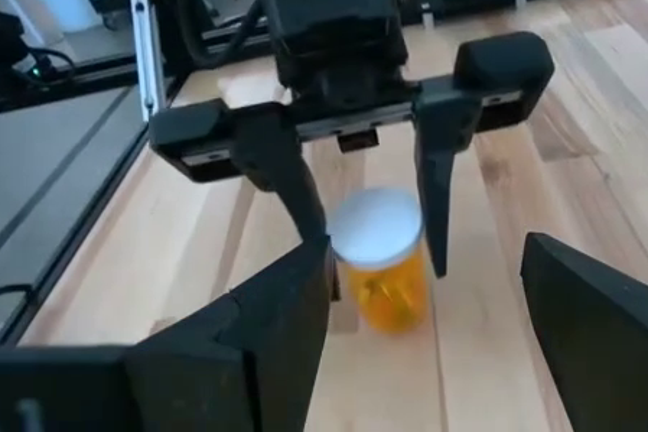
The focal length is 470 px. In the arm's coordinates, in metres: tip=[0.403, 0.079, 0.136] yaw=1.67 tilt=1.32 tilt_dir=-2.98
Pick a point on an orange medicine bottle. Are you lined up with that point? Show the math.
Orange medicine bottle: pixel (383, 279)
Going straight down, the gripper lands: below the image
Gap right in the image: about -0.032 m
Gap up in the image: about 0.066 m
Image right, in the arm's axes = (cos(yaw), sin(yaw)) = (cos(1.67), sin(1.67)) = (-0.099, 0.995)
Image up, in the arm's axes = (-sin(yaw), cos(yaw)) = (-0.995, -0.099)
Move = gap right * image right + gap up * image up = -0.032 * (-0.099, 0.995) + 0.066 * (-0.995, -0.099) = (-0.063, -0.038) m
New position = tip + move = (0.403, 0.079) + (-0.063, -0.038) = (0.340, 0.041) m
Length of the move = sqrt((-0.063)^2 + (-0.038)^2) = 0.074 m
Lined up (within 0.02 m)? 0.074 >= 0.02, so no
